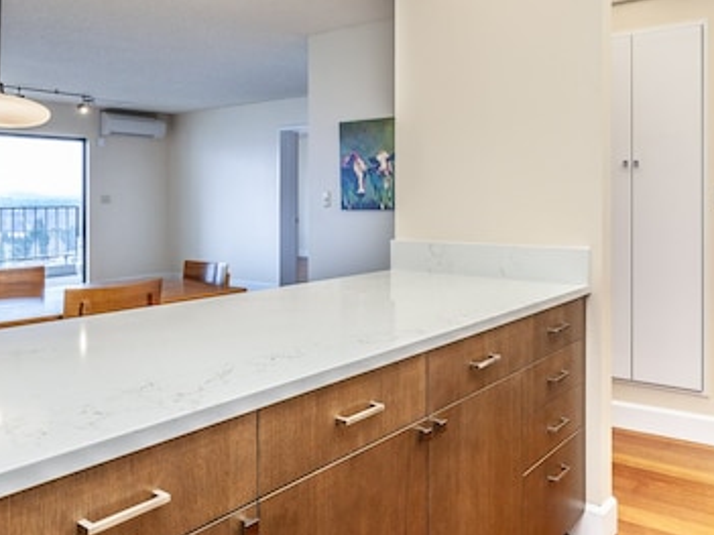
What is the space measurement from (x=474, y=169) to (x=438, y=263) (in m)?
0.40

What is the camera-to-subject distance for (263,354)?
1.24 m

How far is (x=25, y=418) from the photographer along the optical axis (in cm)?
93

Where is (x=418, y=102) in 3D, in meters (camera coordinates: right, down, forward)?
(0.25, -0.67, 2.50)

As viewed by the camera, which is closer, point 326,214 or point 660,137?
point 660,137

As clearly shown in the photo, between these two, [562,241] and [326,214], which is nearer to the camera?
[562,241]

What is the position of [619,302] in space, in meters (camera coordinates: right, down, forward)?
(1.33, 0.18, 3.04)

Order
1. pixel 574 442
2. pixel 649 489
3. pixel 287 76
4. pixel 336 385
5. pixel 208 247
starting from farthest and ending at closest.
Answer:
pixel 208 247 > pixel 287 76 > pixel 649 489 > pixel 574 442 > pixel 336 385

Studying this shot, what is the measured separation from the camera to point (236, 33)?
404 centimetres

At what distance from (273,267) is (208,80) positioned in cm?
230

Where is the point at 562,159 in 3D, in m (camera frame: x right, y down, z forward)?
(0.72, -0.37, 2.08)

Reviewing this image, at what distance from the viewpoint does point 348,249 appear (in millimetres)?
3666

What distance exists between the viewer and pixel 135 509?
2.90ft

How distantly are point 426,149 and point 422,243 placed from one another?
0.37 metres

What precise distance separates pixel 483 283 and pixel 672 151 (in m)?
1.41

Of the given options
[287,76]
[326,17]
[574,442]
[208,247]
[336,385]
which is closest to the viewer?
[336,385]

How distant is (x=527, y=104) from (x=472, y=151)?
0.28 meters

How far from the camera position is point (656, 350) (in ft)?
9.64

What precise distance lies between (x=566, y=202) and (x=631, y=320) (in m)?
1.23

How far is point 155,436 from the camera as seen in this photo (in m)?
0.91

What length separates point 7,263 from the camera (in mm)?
7579

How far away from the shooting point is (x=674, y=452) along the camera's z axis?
108 inches

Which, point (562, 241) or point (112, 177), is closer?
point (562, 241)
